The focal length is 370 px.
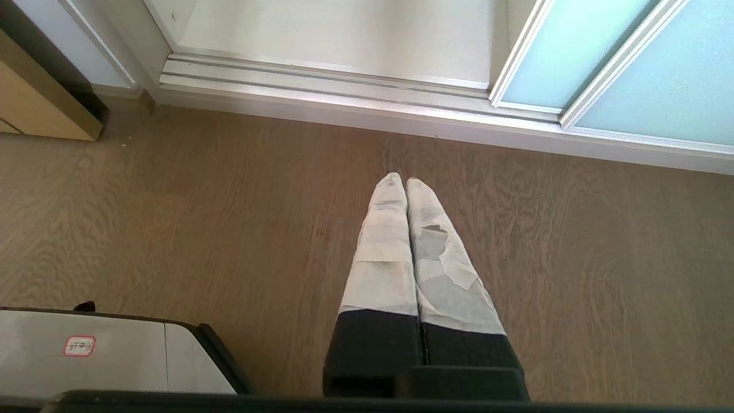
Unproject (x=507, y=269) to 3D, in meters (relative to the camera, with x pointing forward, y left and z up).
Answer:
(0.756, -0.285, -0.132)

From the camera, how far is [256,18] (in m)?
0.860

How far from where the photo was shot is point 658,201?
0.835 metres

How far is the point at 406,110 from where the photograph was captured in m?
0.792

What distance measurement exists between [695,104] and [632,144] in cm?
13.0

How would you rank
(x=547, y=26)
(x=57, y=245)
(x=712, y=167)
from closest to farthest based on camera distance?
(x=547, y=26)
(x=57, y=245)
(x=712, y=167)

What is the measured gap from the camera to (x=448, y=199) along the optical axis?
31.56 inches

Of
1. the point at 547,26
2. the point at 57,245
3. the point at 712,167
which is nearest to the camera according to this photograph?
the point at 547,26

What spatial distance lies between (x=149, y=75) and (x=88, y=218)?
1.051ft

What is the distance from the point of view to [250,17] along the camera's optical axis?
85.9cm

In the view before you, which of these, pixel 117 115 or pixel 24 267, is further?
pixel 117 115

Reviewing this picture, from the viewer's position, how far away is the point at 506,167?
840mm

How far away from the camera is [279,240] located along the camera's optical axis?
0.747m

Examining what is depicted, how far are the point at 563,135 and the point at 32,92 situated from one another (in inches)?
40.76

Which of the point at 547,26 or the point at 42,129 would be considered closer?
the point at 547,26

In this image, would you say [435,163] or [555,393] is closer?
[555,393]

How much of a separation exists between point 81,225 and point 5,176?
21.1 centimetres

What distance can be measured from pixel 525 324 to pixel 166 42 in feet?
3.161

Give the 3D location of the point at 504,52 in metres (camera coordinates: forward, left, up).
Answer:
(0.851, -0.315, 0.356)

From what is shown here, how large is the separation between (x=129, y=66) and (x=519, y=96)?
0.800 m

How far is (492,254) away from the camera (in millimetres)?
764

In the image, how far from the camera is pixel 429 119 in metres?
0.806

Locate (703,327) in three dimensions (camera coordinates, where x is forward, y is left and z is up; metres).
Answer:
(0.745, -0.686, -0.251)
